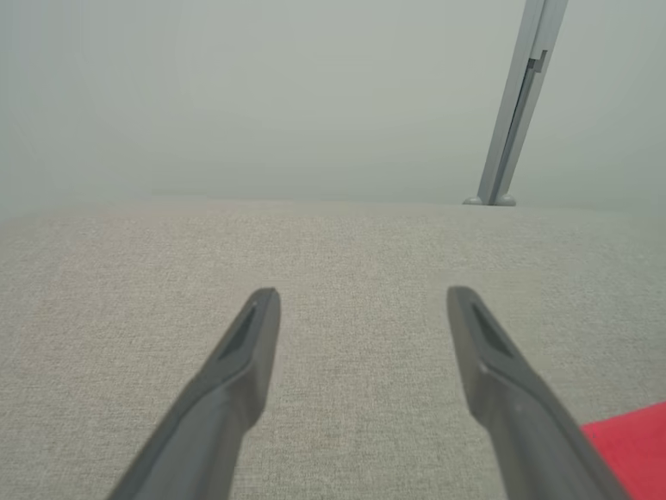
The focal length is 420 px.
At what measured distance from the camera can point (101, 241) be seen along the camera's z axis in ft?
1.330

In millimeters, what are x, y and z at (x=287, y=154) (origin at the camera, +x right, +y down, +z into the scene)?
(-78, -164, 748)

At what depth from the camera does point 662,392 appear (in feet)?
0.819

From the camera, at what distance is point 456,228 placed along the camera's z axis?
0.434 meters

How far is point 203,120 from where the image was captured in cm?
71.6

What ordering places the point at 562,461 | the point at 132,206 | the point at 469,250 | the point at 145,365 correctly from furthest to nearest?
the point at 132,206
the point at 469,250
the point at 145,365
the point at 562,461

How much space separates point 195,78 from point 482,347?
0.708 meters

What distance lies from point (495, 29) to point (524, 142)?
206 mm

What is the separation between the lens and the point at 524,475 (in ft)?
0.197

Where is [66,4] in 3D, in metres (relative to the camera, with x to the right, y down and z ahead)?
(-0.374, -0.346, 0.628)

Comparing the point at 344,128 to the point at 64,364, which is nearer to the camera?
the point at 64,364

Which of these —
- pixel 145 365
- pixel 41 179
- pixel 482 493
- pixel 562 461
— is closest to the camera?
pixel 562 461

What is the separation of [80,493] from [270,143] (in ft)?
2.002

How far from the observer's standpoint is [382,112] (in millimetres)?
714

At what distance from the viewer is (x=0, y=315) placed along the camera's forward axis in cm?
31.9

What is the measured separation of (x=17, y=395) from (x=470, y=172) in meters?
0.724

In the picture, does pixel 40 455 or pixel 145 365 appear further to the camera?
pixel 145 365

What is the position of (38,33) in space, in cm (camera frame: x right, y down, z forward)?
(-42.6, -31.4, 64.7)

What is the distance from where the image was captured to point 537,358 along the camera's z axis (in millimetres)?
274

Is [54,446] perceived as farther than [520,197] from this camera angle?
No

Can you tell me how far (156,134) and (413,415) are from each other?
65.7 cm

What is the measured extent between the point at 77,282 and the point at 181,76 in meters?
0.443

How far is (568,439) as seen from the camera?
0.196 ft
